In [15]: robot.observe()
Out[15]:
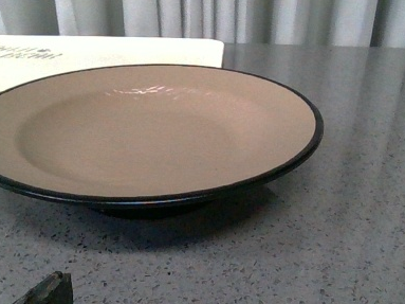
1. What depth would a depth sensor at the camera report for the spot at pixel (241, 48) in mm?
about 670 mm
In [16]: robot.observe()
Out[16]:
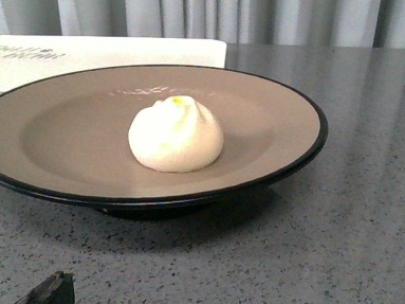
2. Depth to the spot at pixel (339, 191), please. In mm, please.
about 282 mm
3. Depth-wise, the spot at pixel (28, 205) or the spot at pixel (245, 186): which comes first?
the spot at pixel (245, 186)
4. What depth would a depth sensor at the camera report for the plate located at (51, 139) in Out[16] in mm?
about 282 mm
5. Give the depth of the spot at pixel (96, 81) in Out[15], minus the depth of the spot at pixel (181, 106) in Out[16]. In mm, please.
98 mm
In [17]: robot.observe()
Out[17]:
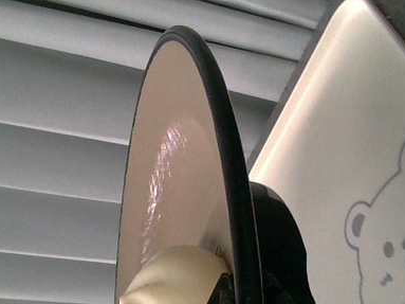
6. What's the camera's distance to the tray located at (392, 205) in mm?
about 260 mm
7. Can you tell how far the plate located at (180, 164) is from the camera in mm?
about 203 mm
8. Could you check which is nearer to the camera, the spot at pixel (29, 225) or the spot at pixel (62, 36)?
the spot at pixel (62, 36)
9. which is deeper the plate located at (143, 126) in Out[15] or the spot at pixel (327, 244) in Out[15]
the plate located at (143, 126) in Out[15]
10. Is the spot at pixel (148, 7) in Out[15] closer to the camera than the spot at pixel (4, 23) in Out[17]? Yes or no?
no
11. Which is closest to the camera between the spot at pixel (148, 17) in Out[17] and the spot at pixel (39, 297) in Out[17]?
the spot at pixel (148, 17) in Out[17]
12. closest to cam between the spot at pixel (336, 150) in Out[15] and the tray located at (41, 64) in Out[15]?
the spot at pixel (336, 150) in Out[15]
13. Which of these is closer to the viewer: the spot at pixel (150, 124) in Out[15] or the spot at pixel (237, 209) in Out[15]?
the spot at pixel (237, 209) in Out[15]
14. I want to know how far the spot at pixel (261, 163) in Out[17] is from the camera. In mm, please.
about 491 mm
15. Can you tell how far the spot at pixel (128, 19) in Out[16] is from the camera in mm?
about 708 mm
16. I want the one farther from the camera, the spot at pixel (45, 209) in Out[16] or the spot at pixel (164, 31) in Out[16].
the spot at pixel (164, 31) in Out[16]
